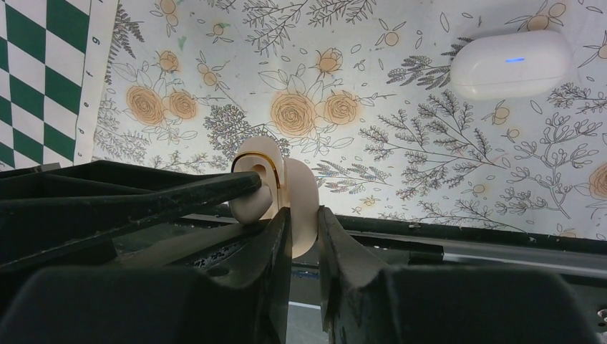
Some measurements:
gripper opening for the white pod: 3.9 cm
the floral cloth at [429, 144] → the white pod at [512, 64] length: 8.3 cm
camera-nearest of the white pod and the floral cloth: the white pod
